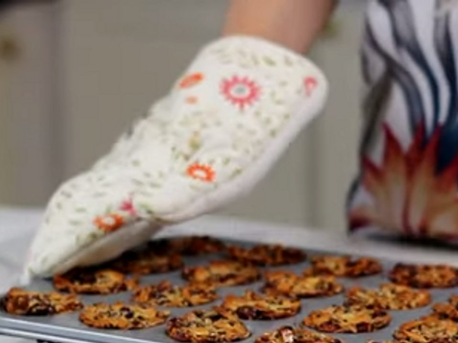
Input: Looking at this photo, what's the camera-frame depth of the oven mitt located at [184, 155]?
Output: 1.59 metres
